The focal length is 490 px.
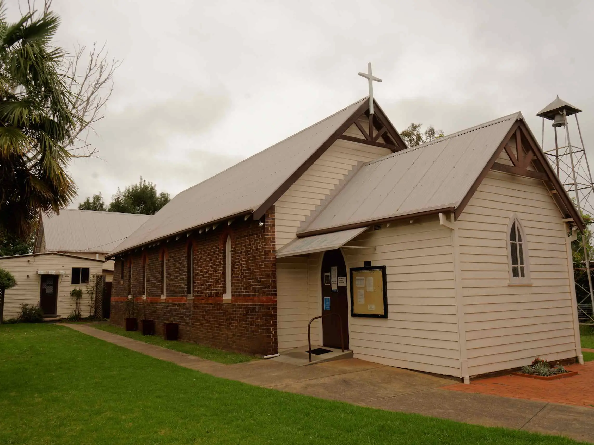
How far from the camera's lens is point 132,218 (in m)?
38.3

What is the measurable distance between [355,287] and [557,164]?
43.7ft

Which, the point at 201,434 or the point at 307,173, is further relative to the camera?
the point at 307,173

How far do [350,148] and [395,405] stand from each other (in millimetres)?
8819

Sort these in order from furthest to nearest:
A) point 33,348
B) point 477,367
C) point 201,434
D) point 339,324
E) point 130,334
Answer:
point 130,334 > point 33,348 > point 339,324 > point 477,367 > point 201,434

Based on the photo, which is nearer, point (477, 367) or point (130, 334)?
point (477, 367)

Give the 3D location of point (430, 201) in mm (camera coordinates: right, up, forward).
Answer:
(2706, 427, 9814)

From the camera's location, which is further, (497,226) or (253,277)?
(253,277)

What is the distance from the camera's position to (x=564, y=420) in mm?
6404

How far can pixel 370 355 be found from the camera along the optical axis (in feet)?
36.3

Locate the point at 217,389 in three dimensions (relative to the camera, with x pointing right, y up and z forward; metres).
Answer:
(-1.39, -2.91, 8.52)

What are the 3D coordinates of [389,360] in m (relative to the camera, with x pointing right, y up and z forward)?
(2.00, -3.00, 10.57)

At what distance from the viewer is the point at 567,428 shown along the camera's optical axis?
6062 mm

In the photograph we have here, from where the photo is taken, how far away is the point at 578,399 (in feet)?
25.5

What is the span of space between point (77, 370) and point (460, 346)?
8113 millimetres

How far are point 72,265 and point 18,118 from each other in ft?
71.4

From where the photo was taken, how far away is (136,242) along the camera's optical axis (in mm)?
21713

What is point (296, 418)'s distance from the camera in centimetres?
667

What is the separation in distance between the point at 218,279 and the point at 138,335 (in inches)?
255

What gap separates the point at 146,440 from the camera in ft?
19.9

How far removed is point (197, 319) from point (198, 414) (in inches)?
340

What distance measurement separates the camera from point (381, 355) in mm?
10764

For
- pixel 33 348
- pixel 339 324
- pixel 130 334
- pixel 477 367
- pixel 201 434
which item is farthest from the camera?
pixel 130 334
